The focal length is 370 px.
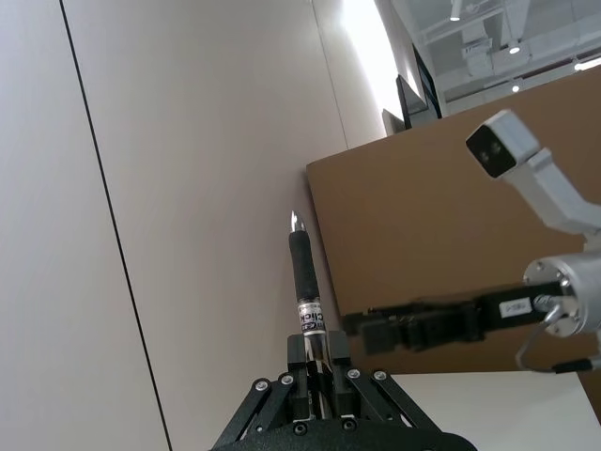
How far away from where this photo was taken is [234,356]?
24.81 inches

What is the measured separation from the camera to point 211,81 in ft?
2.337

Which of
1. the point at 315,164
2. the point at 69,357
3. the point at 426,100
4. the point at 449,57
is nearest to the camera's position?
the point at 69,357

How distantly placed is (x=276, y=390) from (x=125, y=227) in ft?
1.366

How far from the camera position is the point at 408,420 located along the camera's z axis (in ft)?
0.457

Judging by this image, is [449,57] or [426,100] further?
[449,57]

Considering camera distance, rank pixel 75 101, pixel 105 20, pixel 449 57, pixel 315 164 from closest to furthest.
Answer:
pixel 75 101, pixel 105 20, pixel 315 164, pixel 449 57

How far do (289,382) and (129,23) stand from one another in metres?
0.611

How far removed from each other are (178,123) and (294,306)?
45.0 cm

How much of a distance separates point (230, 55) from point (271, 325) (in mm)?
568

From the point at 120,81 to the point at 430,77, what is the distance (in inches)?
125.50

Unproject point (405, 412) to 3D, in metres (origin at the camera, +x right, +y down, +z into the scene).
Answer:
(0.039, 0.074, 0.141)

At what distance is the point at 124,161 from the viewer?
51.3 centimetres

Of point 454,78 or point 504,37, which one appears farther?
point 454,78

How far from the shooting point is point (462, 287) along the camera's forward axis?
0.834 metres

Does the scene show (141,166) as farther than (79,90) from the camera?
Yes

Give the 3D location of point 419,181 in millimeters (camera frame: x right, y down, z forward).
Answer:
(273, -89, 861)

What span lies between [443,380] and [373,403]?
0.768m

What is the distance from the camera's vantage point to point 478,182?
2.639 feet

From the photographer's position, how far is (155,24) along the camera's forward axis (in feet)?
2.003

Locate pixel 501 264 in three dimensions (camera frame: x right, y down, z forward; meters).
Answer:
(0.433, 0.097, 0.796)

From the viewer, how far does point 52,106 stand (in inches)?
17.31

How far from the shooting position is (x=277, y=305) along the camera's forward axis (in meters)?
0.768
